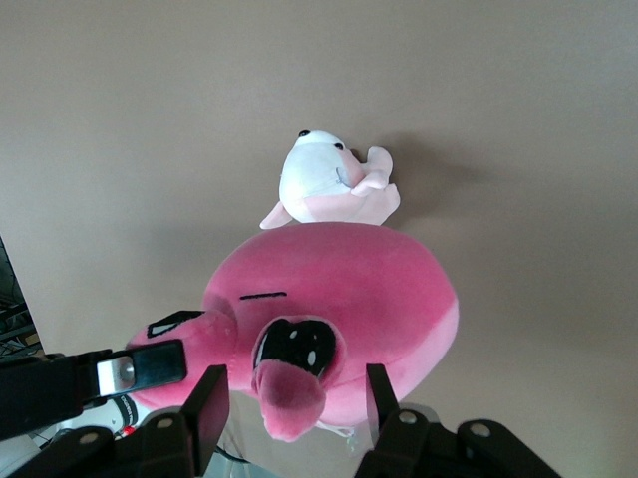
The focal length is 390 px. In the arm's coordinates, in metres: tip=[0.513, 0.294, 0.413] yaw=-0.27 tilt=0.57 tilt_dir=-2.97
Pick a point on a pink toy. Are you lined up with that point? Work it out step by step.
Pink toy: at (311, 303)
Going straight down, the gripper lands at: (296, 380)
Error right in the image ≈ -0.015 m (as if seen from straight overhead; perspective puts the point's pixel right of the landing spot)
Error up in the image ≈ 0.013 m
Image right, in the arm's axes = (cos(yaw), sin(yaw)) = (cos(-0.27), sin(-0.27)) = (0.964, -0.267)
Image up, in the arm's axes = (-sin(yaw), cos(yaw)) = (0.267, 0.964)
Move = error right × image right + error up × image up = -0.015 × (0.964, -0.267) + 0.013 × (0.267, 0.964) = (-0.011, 0.017) m
Target = tip + move = (0.513, 0.294) + (-0.011, 0.017) = (0.502, 0.311) m
Length of the move = √((-0.011)² + 0.017²) = 0.02025 m
Lined up (within 0.02 m)? 0.02025 ≥ 0.02, so no
